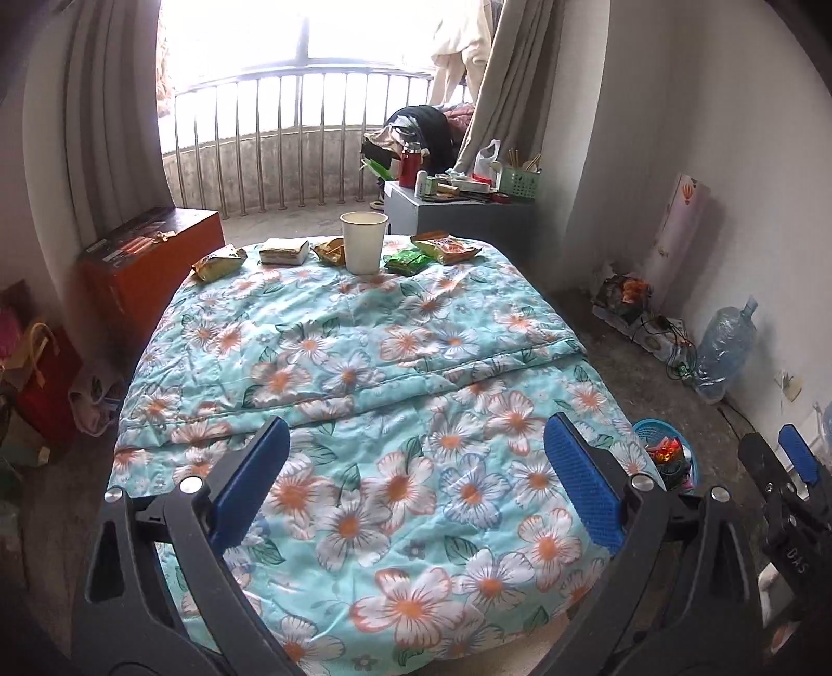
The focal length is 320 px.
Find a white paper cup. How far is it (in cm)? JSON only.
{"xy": [365, 229], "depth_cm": 43.1}
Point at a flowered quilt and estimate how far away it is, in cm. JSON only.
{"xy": [417, 529], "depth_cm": 21.8}
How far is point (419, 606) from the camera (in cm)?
16.6
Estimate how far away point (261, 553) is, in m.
0.183
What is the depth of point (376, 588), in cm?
17.5
